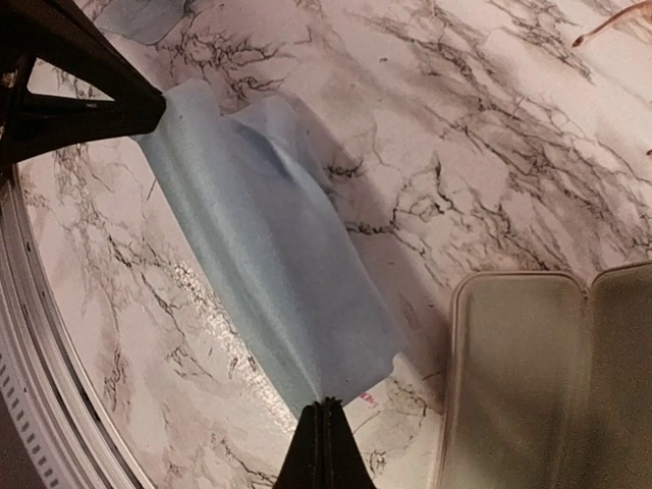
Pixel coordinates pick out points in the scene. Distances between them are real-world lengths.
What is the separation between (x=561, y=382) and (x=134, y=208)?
26.4 centimetres

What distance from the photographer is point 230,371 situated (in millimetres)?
173

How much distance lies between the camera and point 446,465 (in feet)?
0.467

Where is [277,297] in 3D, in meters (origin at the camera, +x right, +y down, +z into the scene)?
(-0.012, 0.016, 0.101)

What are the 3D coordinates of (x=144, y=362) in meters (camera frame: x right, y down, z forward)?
(-0.103, 0.071, 0.183)

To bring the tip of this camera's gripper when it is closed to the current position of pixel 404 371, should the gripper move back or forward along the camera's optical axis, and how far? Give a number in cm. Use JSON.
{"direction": "forward", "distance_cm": 6.5}

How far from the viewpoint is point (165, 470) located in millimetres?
168

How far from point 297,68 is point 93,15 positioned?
0.281 metres

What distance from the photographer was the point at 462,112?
7.03 inches

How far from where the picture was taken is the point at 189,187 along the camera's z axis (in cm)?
11.1

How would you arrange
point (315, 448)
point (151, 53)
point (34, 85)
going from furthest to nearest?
point (34, 85), point (151, 53), point (315, 448)

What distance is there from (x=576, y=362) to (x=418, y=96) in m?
0.165

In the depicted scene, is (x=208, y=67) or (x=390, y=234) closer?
(x=390, y=234)

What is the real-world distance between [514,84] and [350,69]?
0.335ft

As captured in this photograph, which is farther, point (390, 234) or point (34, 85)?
point (34, 85)

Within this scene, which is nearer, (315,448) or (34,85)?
(315,448)

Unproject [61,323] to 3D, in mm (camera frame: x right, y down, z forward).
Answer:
(-184, 58, 203)

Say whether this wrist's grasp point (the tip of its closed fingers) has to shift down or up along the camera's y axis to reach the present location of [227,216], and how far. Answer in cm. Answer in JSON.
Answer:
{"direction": "up", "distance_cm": 6.0}

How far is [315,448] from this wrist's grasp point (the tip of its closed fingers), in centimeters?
2.4

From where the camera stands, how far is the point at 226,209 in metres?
0.107

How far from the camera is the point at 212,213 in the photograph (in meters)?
0.108

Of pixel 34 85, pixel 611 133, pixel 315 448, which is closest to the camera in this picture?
pixel 315 448

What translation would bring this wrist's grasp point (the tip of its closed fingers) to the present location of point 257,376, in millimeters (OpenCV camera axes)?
(-32, 17, 77)

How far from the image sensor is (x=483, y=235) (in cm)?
16.4

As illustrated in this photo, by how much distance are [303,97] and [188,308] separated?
5.45 inches

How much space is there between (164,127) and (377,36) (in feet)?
0.506

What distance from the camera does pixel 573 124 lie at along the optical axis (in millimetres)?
165
